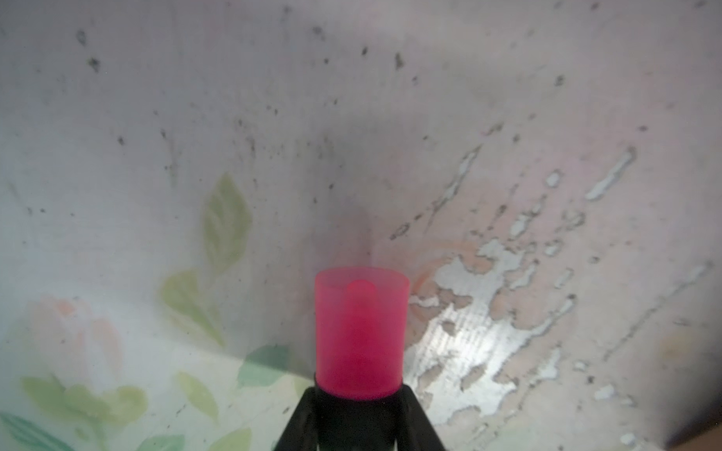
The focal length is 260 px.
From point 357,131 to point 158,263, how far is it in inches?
3.18

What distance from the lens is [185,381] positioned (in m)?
0.103

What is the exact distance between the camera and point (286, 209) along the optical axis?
0.086 m

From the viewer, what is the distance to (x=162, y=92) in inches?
3.11

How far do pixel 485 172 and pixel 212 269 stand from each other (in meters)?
0.096

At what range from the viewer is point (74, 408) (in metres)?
0.108

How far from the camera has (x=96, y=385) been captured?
0.344ft

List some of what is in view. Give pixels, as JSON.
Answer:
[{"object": "pink cap", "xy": [361, 331]}]

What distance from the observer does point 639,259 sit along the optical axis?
0.088 m

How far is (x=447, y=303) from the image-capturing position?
0.093m

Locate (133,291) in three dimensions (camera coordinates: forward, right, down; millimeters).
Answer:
(94, -83, 23)

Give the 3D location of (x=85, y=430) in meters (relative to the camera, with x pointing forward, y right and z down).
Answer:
(0.111, -0.124, 0.086)

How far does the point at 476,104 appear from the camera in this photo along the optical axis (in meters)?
0.079

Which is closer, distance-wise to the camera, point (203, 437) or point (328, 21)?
point (328, 21)

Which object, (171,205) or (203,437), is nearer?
(171,205)

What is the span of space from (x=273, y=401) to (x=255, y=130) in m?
0.097

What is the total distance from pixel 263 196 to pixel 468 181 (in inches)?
2.57
